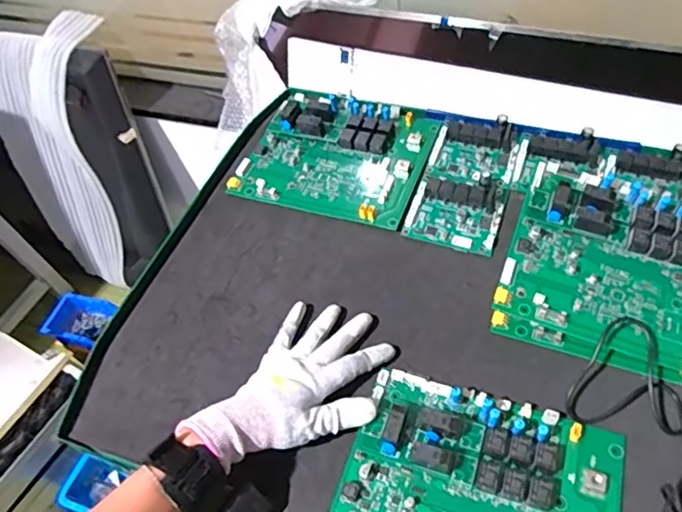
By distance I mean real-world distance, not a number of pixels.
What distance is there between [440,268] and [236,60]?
74.0 centimetres

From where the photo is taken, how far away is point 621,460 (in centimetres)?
40.6

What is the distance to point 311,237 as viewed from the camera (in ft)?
1.888

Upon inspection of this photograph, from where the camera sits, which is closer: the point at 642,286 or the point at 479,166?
the point at 642,286

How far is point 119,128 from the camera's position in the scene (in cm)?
129.9

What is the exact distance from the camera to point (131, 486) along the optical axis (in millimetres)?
371

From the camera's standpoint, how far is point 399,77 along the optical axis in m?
0.966

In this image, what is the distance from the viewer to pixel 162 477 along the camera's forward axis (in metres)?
0.374

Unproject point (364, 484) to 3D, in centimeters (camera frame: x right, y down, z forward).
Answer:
(1.9, 17.5, 42.2)

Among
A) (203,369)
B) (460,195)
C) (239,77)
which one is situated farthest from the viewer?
(239,77)

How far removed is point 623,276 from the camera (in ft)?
1.528

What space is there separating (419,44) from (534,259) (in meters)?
0.589

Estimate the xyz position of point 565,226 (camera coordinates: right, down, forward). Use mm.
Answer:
(210, -28, 494)

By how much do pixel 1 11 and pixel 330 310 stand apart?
5.137 feet

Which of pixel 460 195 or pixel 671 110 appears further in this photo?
pixel 671 110

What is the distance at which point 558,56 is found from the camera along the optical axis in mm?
847

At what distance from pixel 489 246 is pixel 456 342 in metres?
0.113

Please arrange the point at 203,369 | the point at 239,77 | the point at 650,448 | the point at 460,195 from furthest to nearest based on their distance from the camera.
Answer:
1. the point at 239,77
2. the point at 460,195
3. the point at 203,369
4. the point at 650,448

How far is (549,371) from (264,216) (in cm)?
33.0

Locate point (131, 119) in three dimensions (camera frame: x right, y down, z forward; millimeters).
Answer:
(-475, -314, 1297)

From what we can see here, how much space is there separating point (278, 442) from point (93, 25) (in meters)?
1.202

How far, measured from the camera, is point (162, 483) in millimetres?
371

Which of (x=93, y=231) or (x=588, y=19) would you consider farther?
(x=93, y=231)
